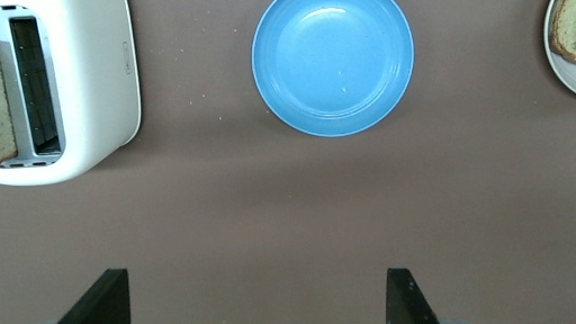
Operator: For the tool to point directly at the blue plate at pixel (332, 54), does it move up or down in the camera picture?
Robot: Looks like up.
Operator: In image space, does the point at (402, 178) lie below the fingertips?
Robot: No.
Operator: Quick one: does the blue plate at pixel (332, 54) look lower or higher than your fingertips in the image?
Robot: In the image, the blue plate at pixel (332, 54) appears higher than the fingertips.
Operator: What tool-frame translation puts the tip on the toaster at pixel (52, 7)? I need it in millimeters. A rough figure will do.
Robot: Looks like 199 millimetres left, 136 millimetres up and 232 millimetres forward.
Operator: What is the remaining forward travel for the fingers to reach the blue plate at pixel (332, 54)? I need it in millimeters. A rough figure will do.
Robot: That'd be 394 millimetres.
